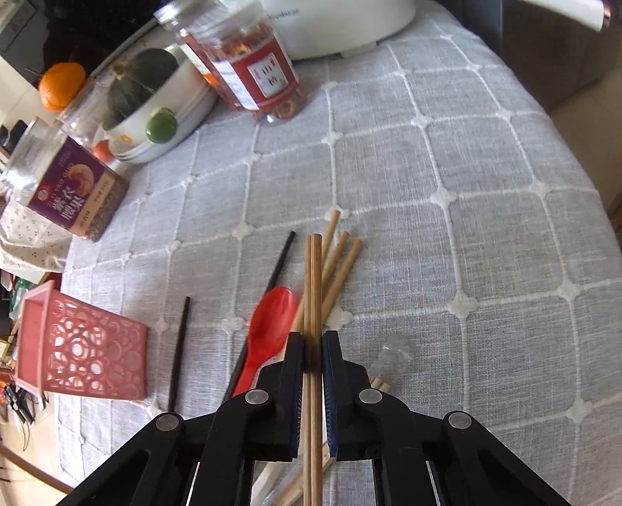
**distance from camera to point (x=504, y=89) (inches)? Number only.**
6.9

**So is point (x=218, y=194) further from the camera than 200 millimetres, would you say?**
yes

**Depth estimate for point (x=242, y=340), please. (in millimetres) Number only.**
180

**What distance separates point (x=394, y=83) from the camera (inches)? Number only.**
8.5

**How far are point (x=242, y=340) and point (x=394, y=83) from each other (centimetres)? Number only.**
24.7

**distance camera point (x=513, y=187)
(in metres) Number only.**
0.151

